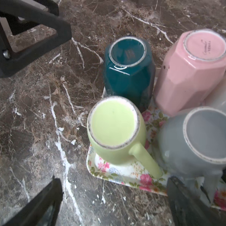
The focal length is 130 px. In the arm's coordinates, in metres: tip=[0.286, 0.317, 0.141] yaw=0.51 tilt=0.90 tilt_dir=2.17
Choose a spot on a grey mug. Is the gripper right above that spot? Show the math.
Grey mug: at (208, 140)
Going straight down, the gripper lands at: (122, 178)
Gap right in the image: about 0.088 m
Gap up in the image: about 0.032 m
Image right, in the arm's axes = (cos(yaw), sin(yaw)) = (cos(0.51), sin(0.51)) = (0.873, 0.488)
Image up, in the arm's axes = (-sin(yaw), cos(yaw)) = (-0.488, 0.873)
Move = gap right * image right + gap up * image up = 0.088 * (0.873, 0.488) + 0.032 * (-0.488, 0.873) = (0.061, 0.071) m
Goal = tip + move = (0.286, 0.317) + (0.061, 0.071) = (0.347, 0.388) m
Length of the move = sqrt(0.061^2 + 0.071^2) = 0.094 m
Lined up (within 0.02 m)? 0.094 >= 0.02, so no
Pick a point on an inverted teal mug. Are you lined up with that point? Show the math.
Inverted teal mug: at (128, 78)
Going straight down, the gripper lands at: (122, 178)
Gap right in the image: about 0.016 m
Gap up in the image: about 0.108 m
Image right, in the arm's axes = (cos(yaw), sin(yaw)) = (cos(0.51), sin(0.51)) = (0.873, 0.488)
Image up, in the arm's axes = (-sin(yaw), cos(yaw)) = (-0.488, 0.873)
Move = gap right * image right + gap up * image up = 0.016 * (0.873, 0.488) + 0.108 * (-0.488, 0.873) = (-0.039, 0.102) m
Goal = tip + move = (0.286, 0.317) + (-0.039, 0.102) = (0.247, 0.419) m
Length of the move = sqrt((-0.039)^2 + 0.102^2) = 0.109 m
Lined up (within 0.02 m)? 0.109 >= 0.02, so no
